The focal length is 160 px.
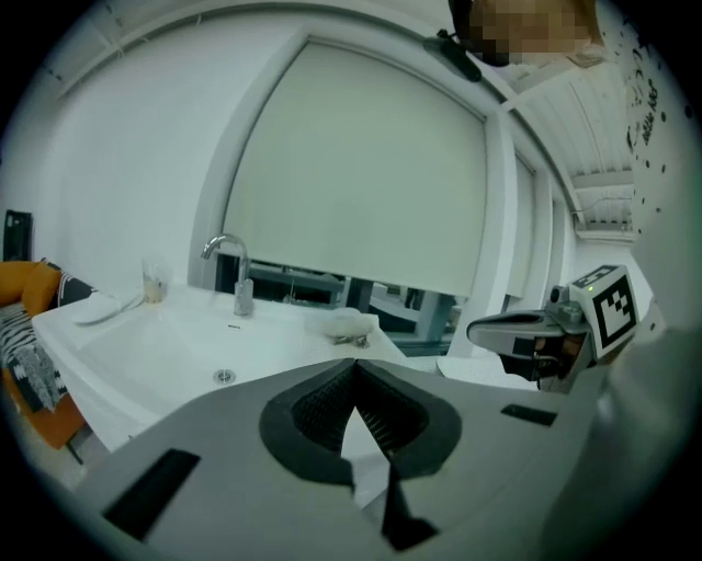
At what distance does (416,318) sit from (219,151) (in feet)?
6.41

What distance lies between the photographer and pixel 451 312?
139.9 cm

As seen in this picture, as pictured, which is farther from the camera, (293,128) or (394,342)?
(394,342)

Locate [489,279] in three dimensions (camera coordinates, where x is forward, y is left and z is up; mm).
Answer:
(923, -929, -12)

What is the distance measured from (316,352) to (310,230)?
530 mm

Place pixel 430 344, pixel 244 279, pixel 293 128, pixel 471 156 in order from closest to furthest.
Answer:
pixel 244 279 → pixel 293 128 → pixel 471 156 → pixel 430 344

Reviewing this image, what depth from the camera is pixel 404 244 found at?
0.86 metres

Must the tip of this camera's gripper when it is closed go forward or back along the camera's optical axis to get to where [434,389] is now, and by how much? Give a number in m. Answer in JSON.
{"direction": "back", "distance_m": 0.053}

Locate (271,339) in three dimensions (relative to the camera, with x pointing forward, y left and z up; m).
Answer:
(0.455, 0.240, -0.184)

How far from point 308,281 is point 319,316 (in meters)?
0.79

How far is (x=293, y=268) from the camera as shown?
1390mm

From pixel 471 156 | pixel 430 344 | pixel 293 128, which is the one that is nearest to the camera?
pixel 293 128

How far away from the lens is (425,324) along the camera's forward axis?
4.752ft

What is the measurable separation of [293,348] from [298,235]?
501mm

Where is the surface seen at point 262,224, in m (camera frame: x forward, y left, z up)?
(0.682, 0.402, 0.247)

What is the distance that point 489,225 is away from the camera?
3.122 ft

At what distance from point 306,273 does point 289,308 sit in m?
0.83

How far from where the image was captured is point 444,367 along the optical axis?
2.180 ft

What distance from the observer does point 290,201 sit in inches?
27.35

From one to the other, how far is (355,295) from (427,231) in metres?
0.56

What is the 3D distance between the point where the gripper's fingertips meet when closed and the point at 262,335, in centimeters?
46.1

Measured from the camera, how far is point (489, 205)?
3.122 ft

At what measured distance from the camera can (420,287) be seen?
0.93m

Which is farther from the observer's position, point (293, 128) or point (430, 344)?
point (430, 344)

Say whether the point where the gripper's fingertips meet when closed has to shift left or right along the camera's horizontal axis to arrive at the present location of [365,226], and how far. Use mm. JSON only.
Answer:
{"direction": "right", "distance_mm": 64}

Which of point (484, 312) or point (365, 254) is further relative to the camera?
point (484, 312)

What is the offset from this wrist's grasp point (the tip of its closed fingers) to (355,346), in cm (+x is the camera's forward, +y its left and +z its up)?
(38.9, -0.7, -16.3)
